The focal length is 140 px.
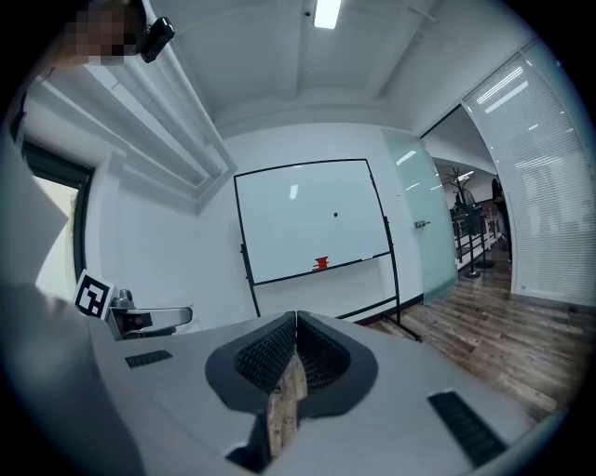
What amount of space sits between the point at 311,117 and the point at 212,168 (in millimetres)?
1409

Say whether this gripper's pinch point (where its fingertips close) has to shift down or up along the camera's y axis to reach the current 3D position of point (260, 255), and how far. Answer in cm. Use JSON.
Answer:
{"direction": "down", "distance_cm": 6.3}

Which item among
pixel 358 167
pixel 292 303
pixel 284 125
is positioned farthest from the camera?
pixel 284 125

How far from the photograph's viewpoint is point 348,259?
3.554 ft

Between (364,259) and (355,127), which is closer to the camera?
(364,259)

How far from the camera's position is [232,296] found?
4.250 ft

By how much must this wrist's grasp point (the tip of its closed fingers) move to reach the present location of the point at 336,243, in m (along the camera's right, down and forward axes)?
(0.305, -0.027, 0.978)

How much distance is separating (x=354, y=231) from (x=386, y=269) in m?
0.74

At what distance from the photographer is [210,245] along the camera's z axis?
131.9 centimetres

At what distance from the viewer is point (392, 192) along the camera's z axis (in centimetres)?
149.4

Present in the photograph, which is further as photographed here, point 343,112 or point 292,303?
point 343,112

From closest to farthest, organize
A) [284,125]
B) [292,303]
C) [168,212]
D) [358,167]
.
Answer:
[168,212]
[358,167]
[292,303]
[284,125]

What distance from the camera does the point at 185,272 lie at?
40.24 inches

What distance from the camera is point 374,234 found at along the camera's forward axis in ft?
3.66

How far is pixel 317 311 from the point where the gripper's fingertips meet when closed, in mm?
1421

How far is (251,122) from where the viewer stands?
1478mm

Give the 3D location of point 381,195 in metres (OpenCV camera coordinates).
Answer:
(0.969, -0.519, 1.479)

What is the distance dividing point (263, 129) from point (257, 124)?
0.16 m

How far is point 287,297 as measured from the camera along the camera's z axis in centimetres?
133.1

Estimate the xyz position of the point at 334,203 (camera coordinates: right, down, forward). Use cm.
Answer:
(29.3, -29.8, 110.5)

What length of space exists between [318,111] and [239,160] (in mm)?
1292

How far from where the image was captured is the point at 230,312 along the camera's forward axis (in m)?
1.28

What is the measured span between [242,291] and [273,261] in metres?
0.57

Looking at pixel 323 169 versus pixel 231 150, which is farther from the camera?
pixel 231 150

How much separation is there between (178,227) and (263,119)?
5.438 ft

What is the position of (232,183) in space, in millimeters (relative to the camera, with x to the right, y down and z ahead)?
(-714, -607, 1381)

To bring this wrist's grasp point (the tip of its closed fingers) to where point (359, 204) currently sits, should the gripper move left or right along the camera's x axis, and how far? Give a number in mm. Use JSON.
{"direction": "right", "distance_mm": 526}
